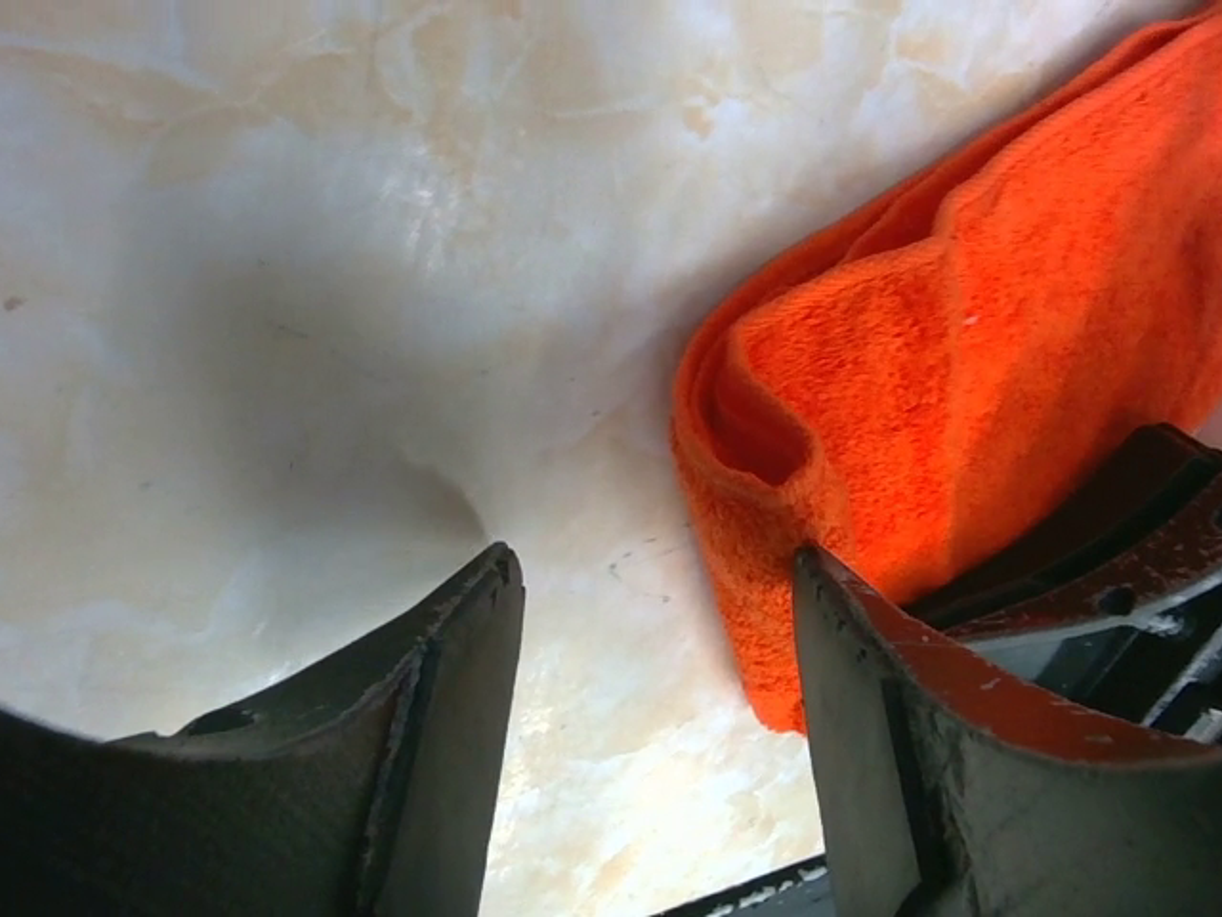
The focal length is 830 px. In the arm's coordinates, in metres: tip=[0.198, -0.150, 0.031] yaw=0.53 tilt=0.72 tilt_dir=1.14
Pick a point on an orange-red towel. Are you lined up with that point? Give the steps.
Orange-red towel: pixel (942, 354)
Spot straight below the gripper: (590, 513)
Gap right in the image ≈ 0.080 m
Gap up in the image ≈ 0.022 m
Image right, in the arm's axes = (cos(yaw), sin(yaw)) = (cos(0.53), sin(0.53)) = (0.863, 0.506)
Image up, in the arm's axes = (-sin(yaw), cos(yaw)) = (-0.506, 0.863)
Move = gap right × image right + gap up × image up = 0.080 × (0.863, 0.506) + 0.022 × (-0.506, 0.863) = (0.058, 0.059) m
Goal = tip + move = (0.198, -0.150) + (0.058, 0.059) = (0.256, -0.091) m
Distance to move = √(0.058² + 0.059²) = 0.083 m
Lined up (within 0.02 m)? 0.083 ≥ 0.02, so no
